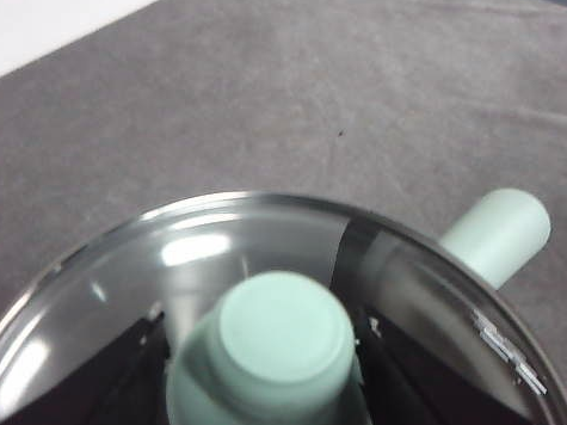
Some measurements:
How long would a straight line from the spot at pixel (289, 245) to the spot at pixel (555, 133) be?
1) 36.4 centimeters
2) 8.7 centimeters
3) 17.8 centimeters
1
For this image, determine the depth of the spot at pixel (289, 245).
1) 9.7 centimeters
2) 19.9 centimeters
2
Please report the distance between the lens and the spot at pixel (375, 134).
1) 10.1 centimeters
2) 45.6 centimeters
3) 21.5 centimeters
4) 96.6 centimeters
2
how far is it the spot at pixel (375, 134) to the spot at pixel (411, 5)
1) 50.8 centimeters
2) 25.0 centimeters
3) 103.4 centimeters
2
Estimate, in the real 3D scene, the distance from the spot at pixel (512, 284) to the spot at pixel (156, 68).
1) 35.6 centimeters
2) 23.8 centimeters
1
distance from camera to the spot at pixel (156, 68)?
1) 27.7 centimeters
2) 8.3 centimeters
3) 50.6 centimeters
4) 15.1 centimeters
3
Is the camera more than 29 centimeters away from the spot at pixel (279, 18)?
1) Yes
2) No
1
